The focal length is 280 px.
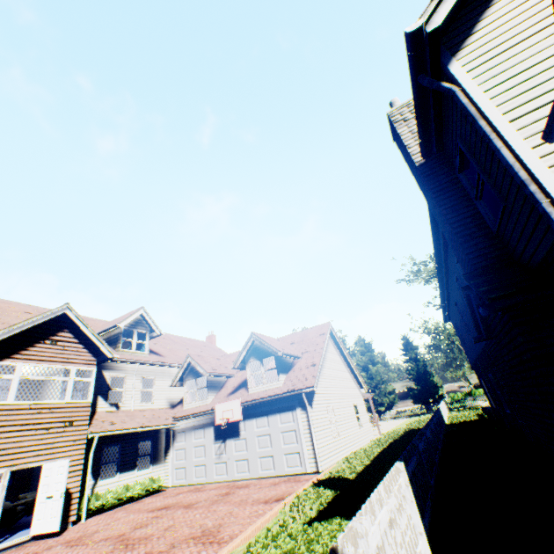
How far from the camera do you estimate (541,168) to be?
3.26 meters

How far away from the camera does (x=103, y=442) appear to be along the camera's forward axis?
1435cm

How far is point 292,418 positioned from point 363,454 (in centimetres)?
375

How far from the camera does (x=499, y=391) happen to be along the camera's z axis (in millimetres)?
11883

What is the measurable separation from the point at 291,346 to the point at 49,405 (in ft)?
42.0

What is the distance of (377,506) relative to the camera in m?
3.38

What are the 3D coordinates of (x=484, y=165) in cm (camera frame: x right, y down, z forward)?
(331, -177, 448)

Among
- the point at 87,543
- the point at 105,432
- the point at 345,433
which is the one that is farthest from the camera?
the point at 345,433

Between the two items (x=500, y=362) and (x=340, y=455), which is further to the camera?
(x=340, y=455)

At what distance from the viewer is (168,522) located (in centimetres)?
937

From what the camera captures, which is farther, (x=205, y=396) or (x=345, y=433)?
(x=205, y=396)

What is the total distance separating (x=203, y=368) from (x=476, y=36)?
17487 mm

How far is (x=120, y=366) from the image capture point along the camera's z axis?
16.6 metres

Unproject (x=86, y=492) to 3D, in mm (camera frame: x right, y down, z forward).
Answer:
(-8221, 9328, 12126)

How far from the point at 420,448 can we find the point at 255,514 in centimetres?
530

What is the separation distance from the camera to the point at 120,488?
45.7 ft

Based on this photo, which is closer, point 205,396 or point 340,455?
point 340,455

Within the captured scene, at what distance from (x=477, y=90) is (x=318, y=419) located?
1385cm

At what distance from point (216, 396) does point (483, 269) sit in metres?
16.1

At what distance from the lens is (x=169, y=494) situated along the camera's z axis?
14063 millimetres

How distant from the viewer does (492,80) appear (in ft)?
12.9

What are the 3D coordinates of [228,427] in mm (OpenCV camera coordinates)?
(-2690, 8303, 15450)

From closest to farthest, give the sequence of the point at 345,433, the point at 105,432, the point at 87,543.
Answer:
the point at 87,543, the point at 105,432, the point at 345,433
